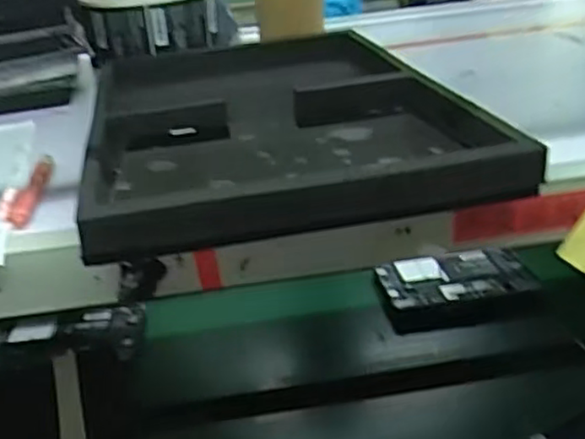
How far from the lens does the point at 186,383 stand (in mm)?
1268

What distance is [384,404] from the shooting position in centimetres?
110.1

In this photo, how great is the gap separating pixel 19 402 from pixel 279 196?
0.807 metres

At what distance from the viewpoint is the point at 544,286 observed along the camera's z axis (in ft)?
3.722

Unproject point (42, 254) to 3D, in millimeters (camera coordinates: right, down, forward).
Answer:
(-170, 24, 440)

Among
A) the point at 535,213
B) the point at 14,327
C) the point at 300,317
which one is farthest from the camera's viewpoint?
the point at 300,317

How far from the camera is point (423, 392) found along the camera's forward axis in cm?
102.6

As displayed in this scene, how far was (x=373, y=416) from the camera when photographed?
111.5cm

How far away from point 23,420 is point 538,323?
33.60 inches

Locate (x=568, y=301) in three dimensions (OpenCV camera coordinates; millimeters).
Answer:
(450, 134, 1109)

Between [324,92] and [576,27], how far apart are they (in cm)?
60.6

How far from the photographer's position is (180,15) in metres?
0.855

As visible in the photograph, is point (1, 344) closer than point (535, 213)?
No

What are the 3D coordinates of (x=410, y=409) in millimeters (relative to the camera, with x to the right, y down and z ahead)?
(184, 296, 1044)

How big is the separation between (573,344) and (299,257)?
30.70 inches

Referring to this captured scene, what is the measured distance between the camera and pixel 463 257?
1.269 metres

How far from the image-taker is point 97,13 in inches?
33.32

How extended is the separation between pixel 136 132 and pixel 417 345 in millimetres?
648

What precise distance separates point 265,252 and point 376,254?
8.3cm

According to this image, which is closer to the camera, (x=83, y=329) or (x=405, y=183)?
(x=405, y=183)

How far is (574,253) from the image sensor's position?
0.500 meters

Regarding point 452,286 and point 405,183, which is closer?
point 405,183

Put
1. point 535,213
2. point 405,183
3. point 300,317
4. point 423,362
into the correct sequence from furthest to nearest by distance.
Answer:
point 300,317, point 423,362, point 535,213, point 405,183
